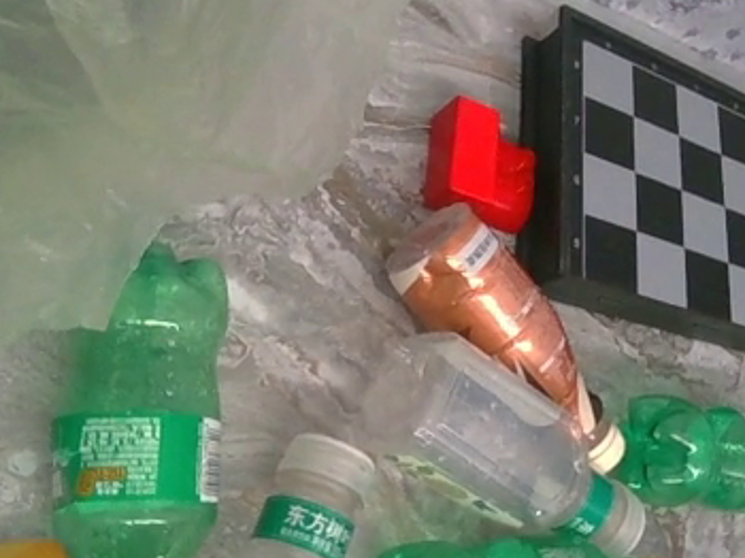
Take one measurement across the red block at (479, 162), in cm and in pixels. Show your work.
Physical size ≈ 6.3 cm
Endpoints: (431, 147), (533, 180)
Size in pixels = √((533 - 431)² + (180 - 147)²) = 107 px
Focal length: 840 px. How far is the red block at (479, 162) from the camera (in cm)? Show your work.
Depth = focal length · physical size / size in pixels = 840 · 6.3 / 107 = 49.5 cm
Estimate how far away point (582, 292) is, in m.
0.485
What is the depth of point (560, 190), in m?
0.476
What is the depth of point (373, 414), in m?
0.391
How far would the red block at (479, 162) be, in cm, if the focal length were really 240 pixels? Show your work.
Depth = focal length · physical size / size in pixels = 240 · 6.3 / 107 = 14.1 cm
